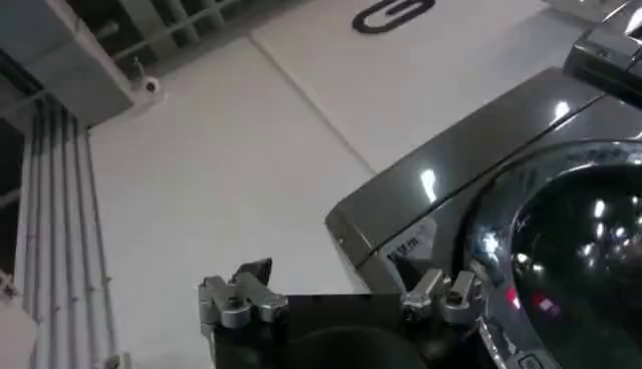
### So how far is the dryer seen at (471, 170) from the point at (41, 287)?
a. 204.4 centimeters b. 628.8 centimeters c. 358.5 centimeters
a

### So how far is the point at (599, 303) from the point at (537, 345)?
a. 18.9 centimeters b. 29.1 centimeters
a

### So how far is the point at (507, 14) from the point at (66, 185)?
a. 862.6 centimeters b. 511.5 centimeters c. 303.2 centimeters
c

### So how far is the point at (432, 243) from the point at (135, 144)?
a. 1076.2 centimeters b. 368.1 centimeters c. 629.4 centimeters d. 215.3 centimeters
d

### Check the photo: how much farther is the dryer seen at (471, 170) than the point at (599, 303)?
a. 19.2 centimeters b. 12.4 centimeters
b

### Is the point at (537, 345) nearer to the point the photo was taken from than the point at (41, 287)?
a. Yes b. No
a

